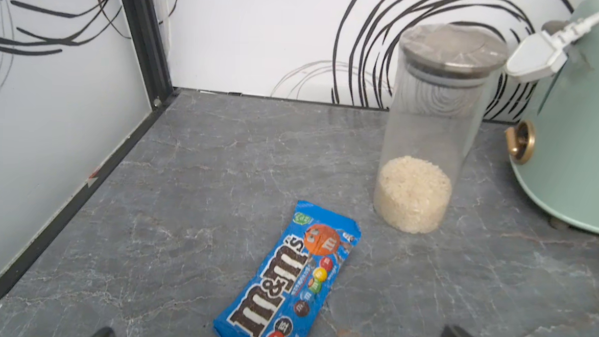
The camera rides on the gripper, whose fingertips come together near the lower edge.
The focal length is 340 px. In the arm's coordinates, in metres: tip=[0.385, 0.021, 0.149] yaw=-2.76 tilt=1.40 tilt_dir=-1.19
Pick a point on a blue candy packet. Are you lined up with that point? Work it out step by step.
Blue candy packet: pixel (287, 291)
Going straight down, the gripper lands: below the picture
Gap right in the picture ≈ 0.008 m
Gap up in the picture ≈ 0.094 m
Picture right, in the arm's axes = (cos(yaw), sin(yaw)) = (cos(-2.76), sin(-2.76)) = (-0.928, -0.372)
Picture up, in the arm's axes = (-sin(yaw), cos(yaw)) = (0.372, -0.928)
Move = gap right × picture right + gap up × picture up = 0.008 × (-0.928, -0.372) + 0.094 × (0.372, -0.928) = (0.028, -0.090) m
Target = tip + move = (0.385, 0.021) + (0.028, -0.090) = (0.413, -0.069) m
Length of the move = √(0.028² + (-0.090)²) = 0.094 m
Lined up (within 0.02 m)? 0.094 ≥ 0.02, so no
